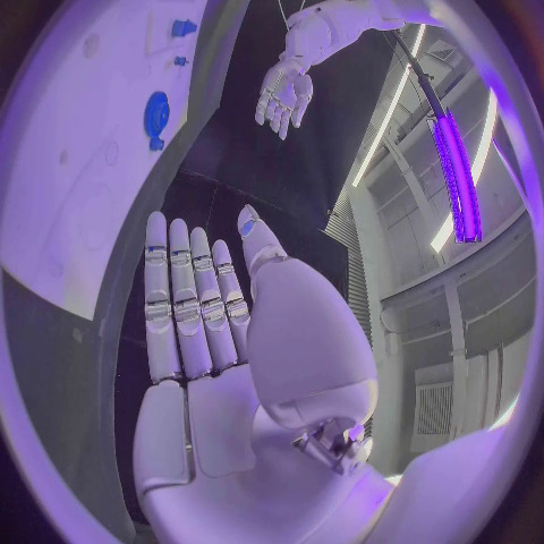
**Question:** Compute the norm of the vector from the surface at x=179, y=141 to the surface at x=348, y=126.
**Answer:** Close to 1150 millimetres.

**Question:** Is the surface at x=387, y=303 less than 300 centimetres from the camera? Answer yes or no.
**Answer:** yes

